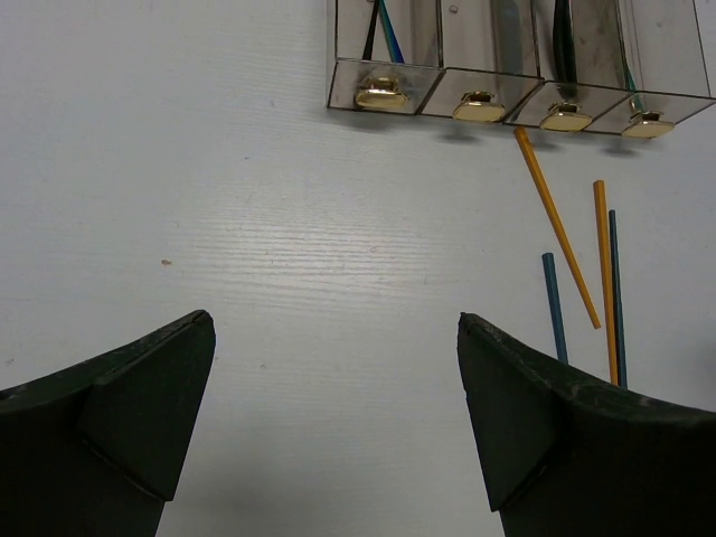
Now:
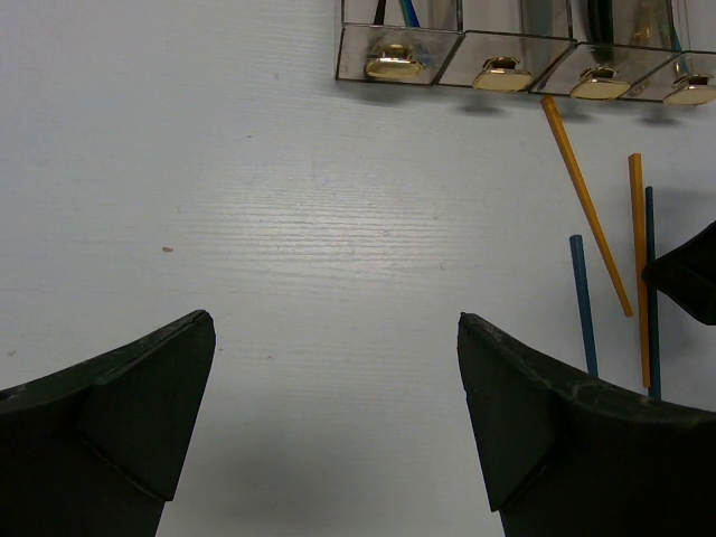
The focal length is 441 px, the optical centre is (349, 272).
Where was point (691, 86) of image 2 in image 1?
[645, 121]
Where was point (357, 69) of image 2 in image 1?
[347, 99]
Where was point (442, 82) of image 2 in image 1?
[425, 112]
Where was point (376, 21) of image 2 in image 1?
[364, 57]
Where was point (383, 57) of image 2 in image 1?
[371, 89]
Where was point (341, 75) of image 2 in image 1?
[333, 104]
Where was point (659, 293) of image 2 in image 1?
[623, 307]
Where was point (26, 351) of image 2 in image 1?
[24, 359]
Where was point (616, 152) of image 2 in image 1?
[583, 179]
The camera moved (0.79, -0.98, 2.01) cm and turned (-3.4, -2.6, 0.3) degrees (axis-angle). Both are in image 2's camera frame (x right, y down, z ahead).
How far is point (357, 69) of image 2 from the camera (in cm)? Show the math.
Same point in image 1: (347, 99)
Lens distortion: small
Corrected for the turn = (347, 99) rotated by (3.4, 2.6, -0.3) degrees = (366, 68)
Parallax in x = 366 − 357 = 9 px, too small to triangulate
Depth ≈ 32.1 cm
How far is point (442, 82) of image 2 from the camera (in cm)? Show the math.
Same point in image 1: (425, 112)
Lens distortion: small
Corrected for the turn = (425, 112) rotated by (3.4, 2.6, -0.3) degrees = (447, 80)
Parallax in x = 447 − 442 = 5 px, too small to triangulate
Depth ≈ 34.0 cm
